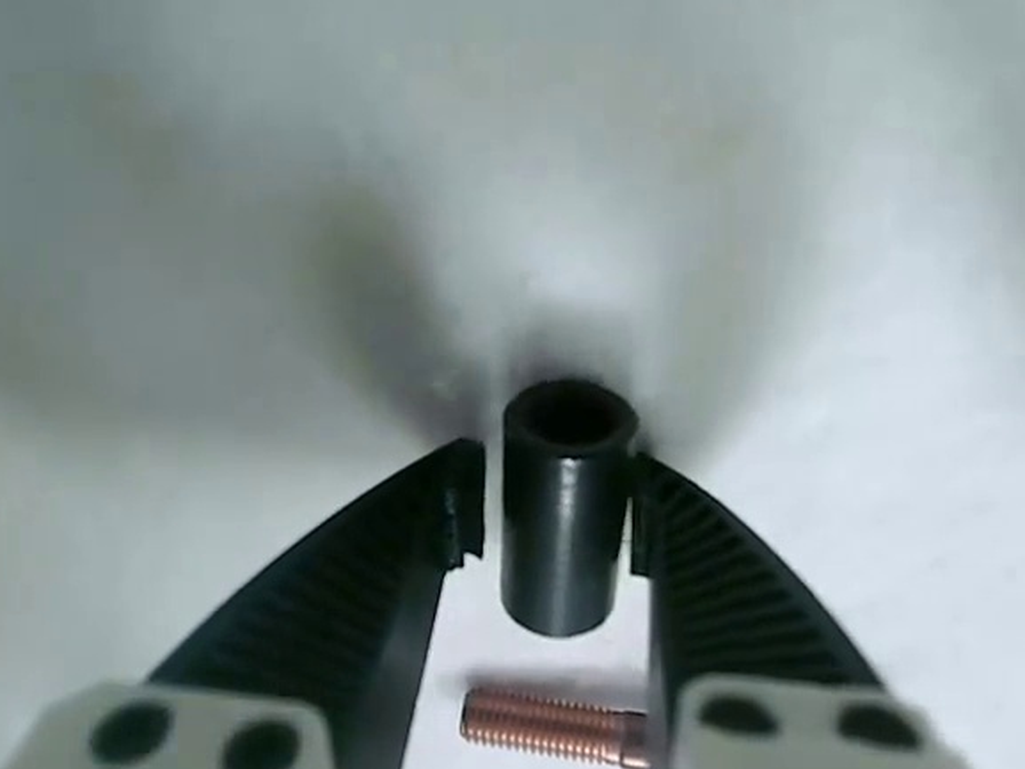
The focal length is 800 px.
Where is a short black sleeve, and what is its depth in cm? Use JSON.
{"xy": [567, 551], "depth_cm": 12.7}
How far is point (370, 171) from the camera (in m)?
0.124
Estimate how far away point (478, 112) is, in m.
0.118
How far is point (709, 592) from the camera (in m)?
0.097
